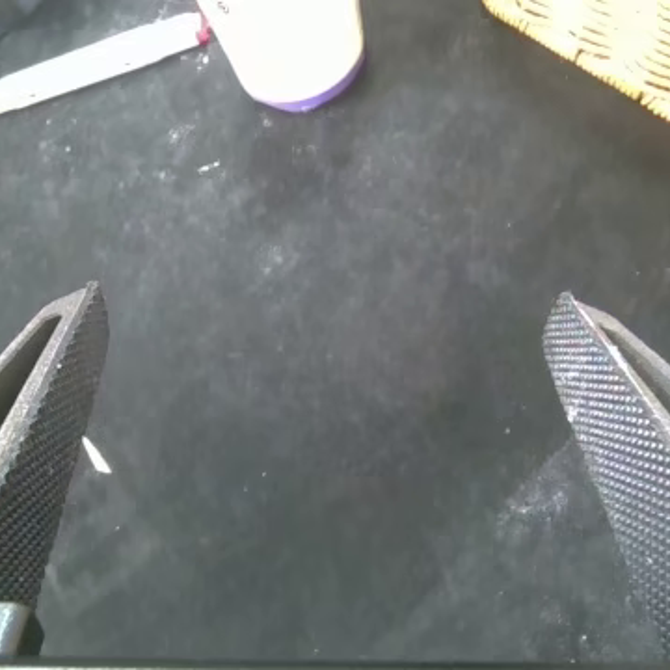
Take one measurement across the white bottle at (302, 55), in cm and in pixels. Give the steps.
Physical size ≈ 6.3 cm
Opposite edges: (227, 55), (363, 55)
Size in pixels = 363 - 227 = 136 px
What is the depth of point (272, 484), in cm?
24.4
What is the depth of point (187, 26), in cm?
32.0
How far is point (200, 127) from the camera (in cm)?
31.0
